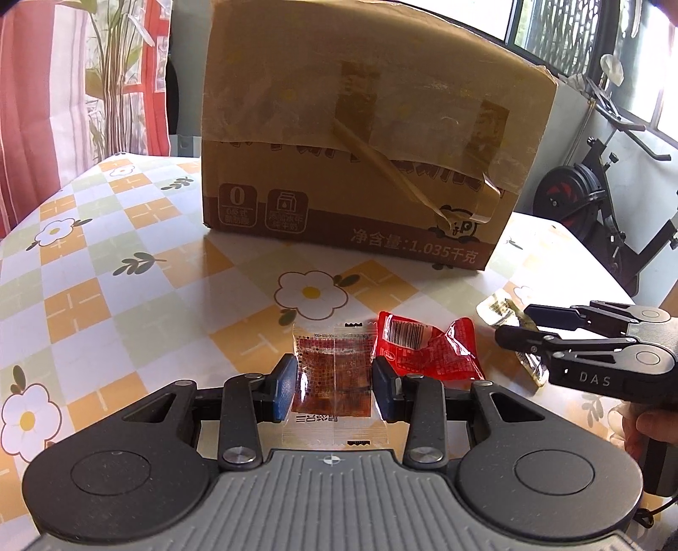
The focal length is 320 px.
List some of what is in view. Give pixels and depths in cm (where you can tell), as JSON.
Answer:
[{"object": "crumpled red packet", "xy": [428, 347], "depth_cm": 19.2}, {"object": "floral tablecloth", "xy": [126, 263], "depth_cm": 23.0}, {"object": "clear snack packet", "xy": [334, 373]}, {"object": "taped cardboard box", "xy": [373, 140], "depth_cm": 21.6}]

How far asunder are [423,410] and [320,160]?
0.660ft

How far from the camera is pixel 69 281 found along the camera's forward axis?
19.9 centimetres

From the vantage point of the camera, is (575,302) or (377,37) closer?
(377,37)

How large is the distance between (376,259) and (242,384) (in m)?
0.217

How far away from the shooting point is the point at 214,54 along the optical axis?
177 millimetres

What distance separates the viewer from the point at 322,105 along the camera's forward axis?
20.1 centimetres

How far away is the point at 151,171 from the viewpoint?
14.91 inches

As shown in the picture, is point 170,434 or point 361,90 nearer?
point 170,434

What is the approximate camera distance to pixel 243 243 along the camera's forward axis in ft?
0.906

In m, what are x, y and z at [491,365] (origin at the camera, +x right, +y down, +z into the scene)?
(0.121, 0.059, 0.215)

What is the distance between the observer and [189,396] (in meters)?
0.085

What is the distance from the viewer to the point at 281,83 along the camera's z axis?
0.191 m

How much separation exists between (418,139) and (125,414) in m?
0.240

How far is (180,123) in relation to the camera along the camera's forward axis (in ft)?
3.782

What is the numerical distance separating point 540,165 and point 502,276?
5.598ft

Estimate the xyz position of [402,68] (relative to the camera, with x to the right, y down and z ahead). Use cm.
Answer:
(4.9, -15.5, 18.1)
